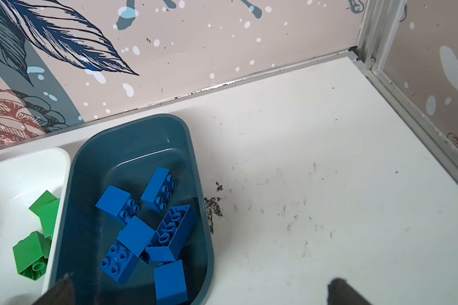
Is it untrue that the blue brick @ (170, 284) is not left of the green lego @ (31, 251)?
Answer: no
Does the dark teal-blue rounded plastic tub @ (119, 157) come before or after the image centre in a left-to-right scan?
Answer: before
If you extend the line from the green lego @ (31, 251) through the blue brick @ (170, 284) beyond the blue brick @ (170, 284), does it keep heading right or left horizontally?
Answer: right
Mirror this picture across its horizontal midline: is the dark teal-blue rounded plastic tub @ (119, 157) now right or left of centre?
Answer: left
